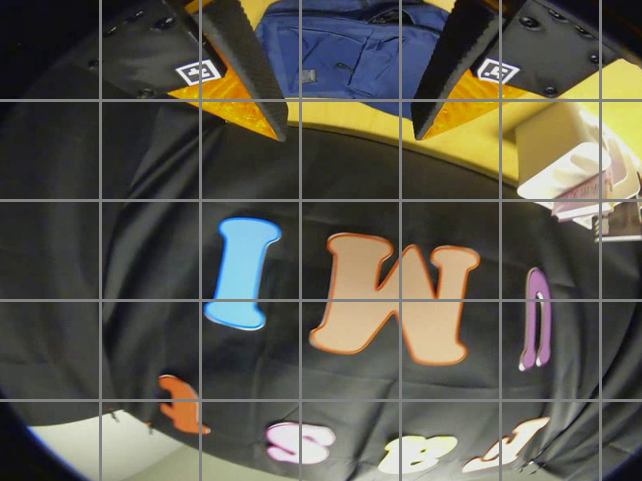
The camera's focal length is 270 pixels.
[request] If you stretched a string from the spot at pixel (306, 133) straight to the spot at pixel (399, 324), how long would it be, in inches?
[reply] About 23.9 inches.
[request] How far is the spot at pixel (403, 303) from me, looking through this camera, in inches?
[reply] About 20.2 inches.
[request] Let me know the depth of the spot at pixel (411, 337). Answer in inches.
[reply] About 19.4 inches.
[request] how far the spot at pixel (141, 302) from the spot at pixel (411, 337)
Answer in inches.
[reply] About 28.2 inches.
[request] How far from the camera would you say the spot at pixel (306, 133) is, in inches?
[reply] About 26.2 inches.
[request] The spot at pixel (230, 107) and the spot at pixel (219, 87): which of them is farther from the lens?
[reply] The spot at pixel (230, 107).
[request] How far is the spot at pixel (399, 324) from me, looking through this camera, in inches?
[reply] About 19.9 inches.
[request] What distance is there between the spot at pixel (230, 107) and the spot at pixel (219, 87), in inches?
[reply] About 0.8 inches.
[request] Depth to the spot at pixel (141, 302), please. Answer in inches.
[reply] About 23.0 inches.
